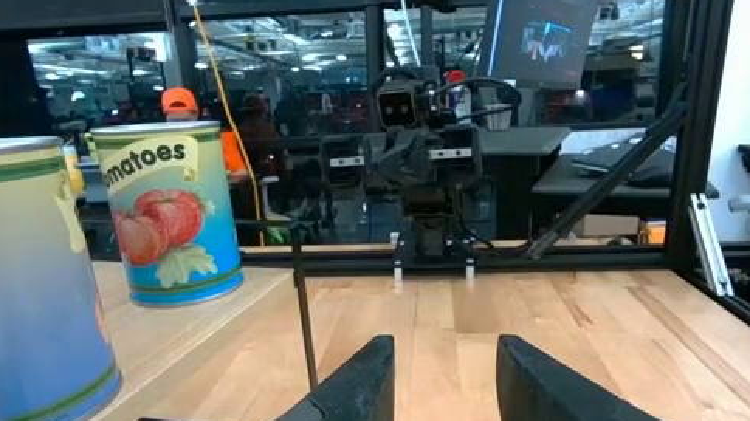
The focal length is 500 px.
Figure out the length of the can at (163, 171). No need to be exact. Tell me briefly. Approximately 10 cm.
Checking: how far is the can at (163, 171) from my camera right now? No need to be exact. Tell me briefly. Around 26 cm.
